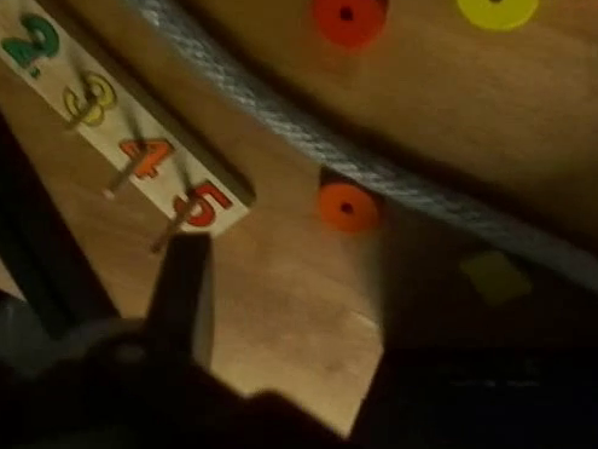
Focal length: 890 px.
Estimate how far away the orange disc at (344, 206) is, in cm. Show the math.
Real size ≈ 3.5 cm
Edges: (318, 206), (378, 206)
Apparent size = 378 - 318 = 60 px
Distance from the camera = focal length · real size / apparent size = 890 · 3.5 / 60 = 51.9 cm
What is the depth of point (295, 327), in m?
0.60
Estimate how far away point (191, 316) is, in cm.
12.6
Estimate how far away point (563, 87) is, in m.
0.42
